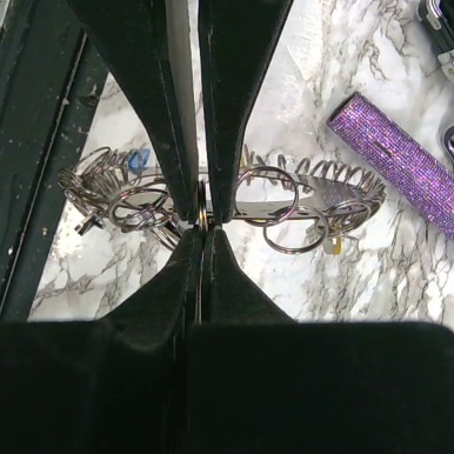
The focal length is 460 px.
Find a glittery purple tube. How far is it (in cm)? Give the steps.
Location: (446, 201)
Endpoints: (411, 204), (443, 168)
Size in the image = sqrt((443 - 411)^2 + (204 - 168)^2) = 48 px
True size ≈ 3.7 cm
Distance = focal length * true size / size in the image = 460 * 3.7 / 48 = 35.5 cm
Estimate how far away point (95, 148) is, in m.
0.386
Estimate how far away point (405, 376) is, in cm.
3.1
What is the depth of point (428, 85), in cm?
38.7
